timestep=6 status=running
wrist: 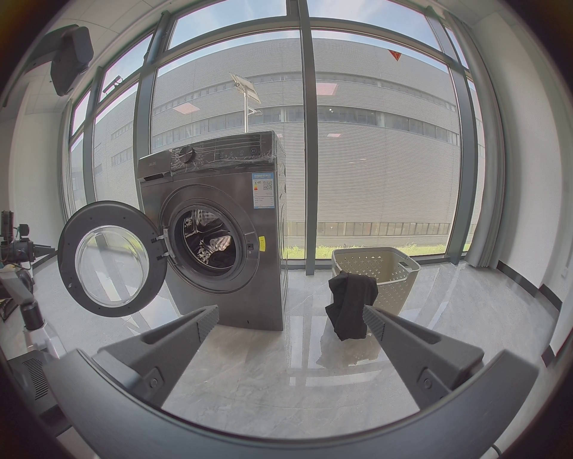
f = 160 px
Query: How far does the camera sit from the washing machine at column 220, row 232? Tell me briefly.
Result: Estimated at 28.2 in.
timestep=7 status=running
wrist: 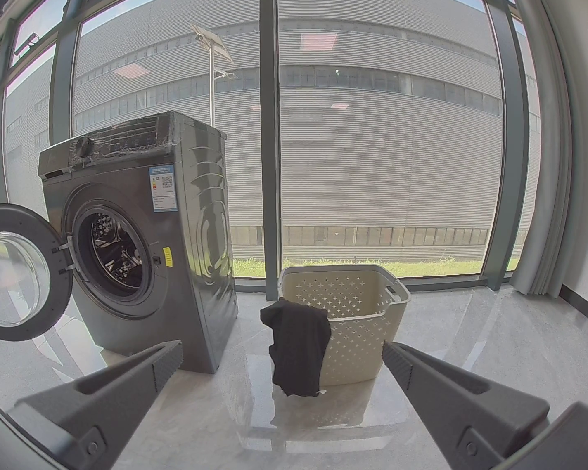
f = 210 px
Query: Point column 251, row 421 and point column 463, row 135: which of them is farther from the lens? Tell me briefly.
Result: Point column 463, row 135, I'd say.
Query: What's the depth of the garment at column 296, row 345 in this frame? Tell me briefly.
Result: 19.8 in or so.
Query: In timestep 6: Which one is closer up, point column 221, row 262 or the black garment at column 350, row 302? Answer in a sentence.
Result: The black garment at column 350, row 302 is in front.
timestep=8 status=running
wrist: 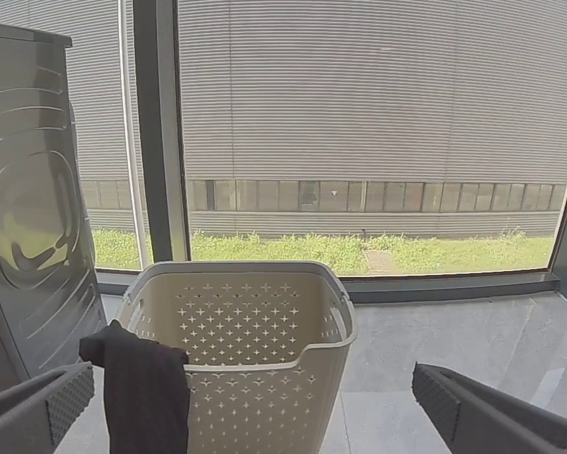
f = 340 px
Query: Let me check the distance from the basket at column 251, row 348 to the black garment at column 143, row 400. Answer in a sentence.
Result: It comes to 13.9 in.
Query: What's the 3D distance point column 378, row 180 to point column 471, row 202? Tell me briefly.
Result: Around 13.9 in.
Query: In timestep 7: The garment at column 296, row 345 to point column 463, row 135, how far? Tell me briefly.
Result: roughly 52.9 in
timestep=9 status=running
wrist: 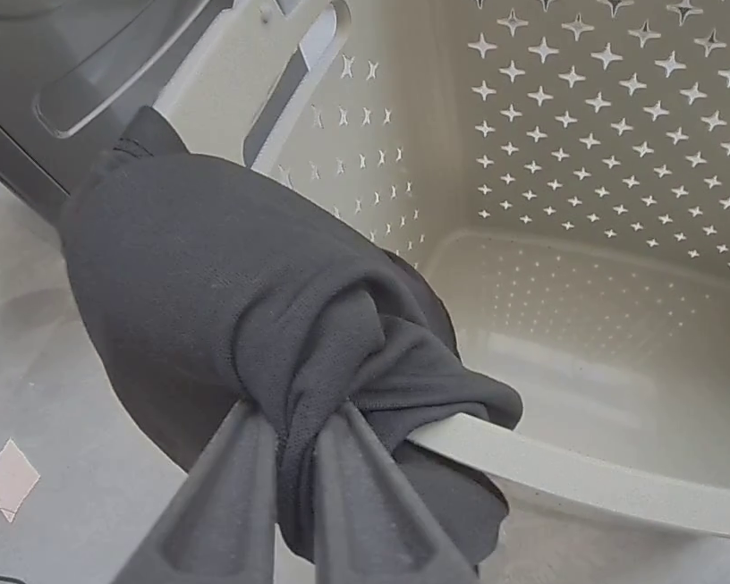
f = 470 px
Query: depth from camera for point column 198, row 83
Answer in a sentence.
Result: It's roughly 5.7 in from the lens.
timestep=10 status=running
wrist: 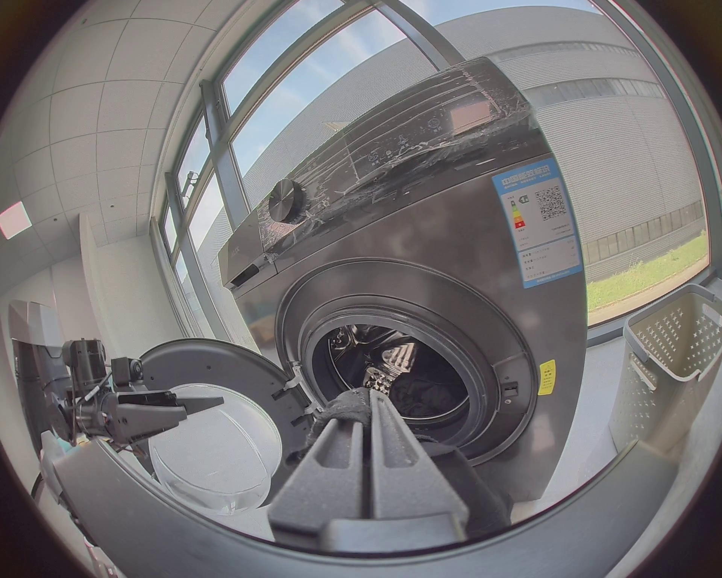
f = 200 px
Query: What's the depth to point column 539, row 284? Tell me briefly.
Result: 5.8 in or so.
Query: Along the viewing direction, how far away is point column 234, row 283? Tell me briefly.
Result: Roughly 14.9 in.
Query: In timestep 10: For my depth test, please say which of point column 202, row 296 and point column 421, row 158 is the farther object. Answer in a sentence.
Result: Point column 202, row 296 is further away.
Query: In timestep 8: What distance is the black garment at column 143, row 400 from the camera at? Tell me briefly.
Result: About 17.0 in from the camera.
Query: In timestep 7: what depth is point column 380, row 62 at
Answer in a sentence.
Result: It's 33.1 in away.
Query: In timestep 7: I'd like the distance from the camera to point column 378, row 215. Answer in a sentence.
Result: That's 43.3 in.
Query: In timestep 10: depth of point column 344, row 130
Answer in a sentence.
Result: The depth is 7.5 in.
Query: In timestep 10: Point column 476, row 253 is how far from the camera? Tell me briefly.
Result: 6.7 in, roughly.
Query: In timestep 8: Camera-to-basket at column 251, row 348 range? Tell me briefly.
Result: 30.0 in, roughly.
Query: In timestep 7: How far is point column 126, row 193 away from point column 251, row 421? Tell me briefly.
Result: Looks like 29.2 in.
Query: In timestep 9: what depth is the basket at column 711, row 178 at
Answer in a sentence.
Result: Its depth is about 11.9 in.
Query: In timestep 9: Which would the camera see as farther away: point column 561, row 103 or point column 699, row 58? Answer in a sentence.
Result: Point column 561, row 103 is further away.
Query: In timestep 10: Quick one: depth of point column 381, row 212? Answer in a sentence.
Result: It's about 7.7 in away.
